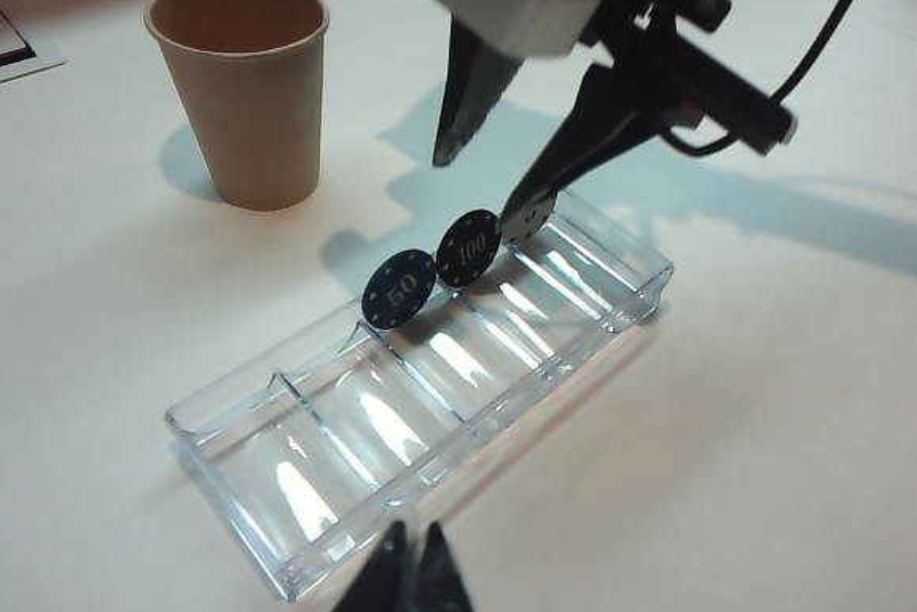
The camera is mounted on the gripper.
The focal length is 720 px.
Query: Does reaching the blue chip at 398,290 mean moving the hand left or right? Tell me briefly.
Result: From what I can see, left.
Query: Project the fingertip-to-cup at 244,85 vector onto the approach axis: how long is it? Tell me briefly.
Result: 8.9 inches.
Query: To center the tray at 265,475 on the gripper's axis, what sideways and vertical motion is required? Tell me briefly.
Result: Shift 2.8 inches left and 4.5 inches down.
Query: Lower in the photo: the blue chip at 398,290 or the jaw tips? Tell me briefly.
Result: In the photo, the jaw tips appear lower than the blue chip at 398,290.
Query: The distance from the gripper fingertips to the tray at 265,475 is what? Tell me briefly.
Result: It's 7.3 inches.
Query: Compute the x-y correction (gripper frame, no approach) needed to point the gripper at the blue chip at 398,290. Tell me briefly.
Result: Move the gripper 1.1 inches left and 3.0 inches down.
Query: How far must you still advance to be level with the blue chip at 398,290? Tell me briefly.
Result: Around 7.5 inches to go.
